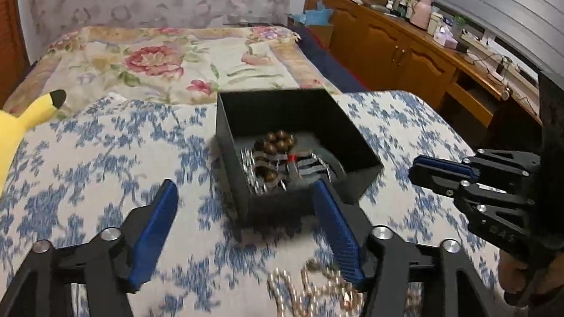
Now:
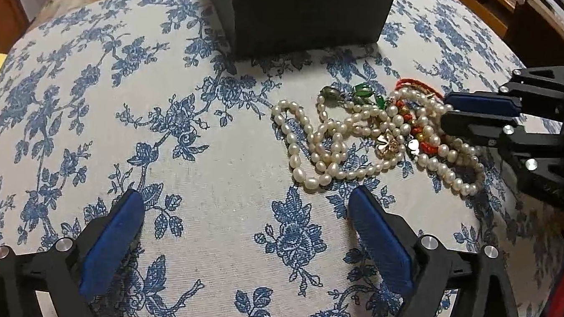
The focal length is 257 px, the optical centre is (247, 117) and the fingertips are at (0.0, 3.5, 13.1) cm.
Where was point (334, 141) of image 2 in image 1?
[311, 303]
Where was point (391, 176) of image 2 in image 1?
out of view
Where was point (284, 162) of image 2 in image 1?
[274, 316]
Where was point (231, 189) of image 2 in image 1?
out of view
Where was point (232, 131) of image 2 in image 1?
[238, 292]
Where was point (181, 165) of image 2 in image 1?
[201, 315]
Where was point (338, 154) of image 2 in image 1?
[312, 313]
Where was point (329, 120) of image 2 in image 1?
[309, 286]
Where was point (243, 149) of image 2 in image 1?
[246, 306]
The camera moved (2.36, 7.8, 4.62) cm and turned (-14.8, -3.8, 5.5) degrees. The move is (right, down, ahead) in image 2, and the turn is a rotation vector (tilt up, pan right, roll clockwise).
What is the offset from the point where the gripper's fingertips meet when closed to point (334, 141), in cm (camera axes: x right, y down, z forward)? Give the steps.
Match in image 1: (311, 303)
Lens distortion: too large to triangulate
Depth by eye ≈ 13.0 cm
Right of the camera ≈ 4.6 cm
Down from the camera ≈ 1.3 cm
From the fingertips = (right, down, depth) - fingertips = (4.6, 1.3, 13.0) - (0.0, 3.5, 13.1) = (4.6, -2.2, -0.1) cm
Between the fingers? no
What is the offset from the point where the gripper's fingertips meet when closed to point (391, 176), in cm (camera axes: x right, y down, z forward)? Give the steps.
Match in image 1: out of view, so can't triangulate
Depth by eye ≈ 12.3 cm
Right of the camera ≈ 8.0 cm
Down from the camera ≈ 3.2 cm
From the fingertips = (right, down, depth) - fingertips = (8.0, 3.2, 12.3) - (0.0, 3.5, 13.1) = (8.0, -0.3, -0.8) cm
Between the fingers? no
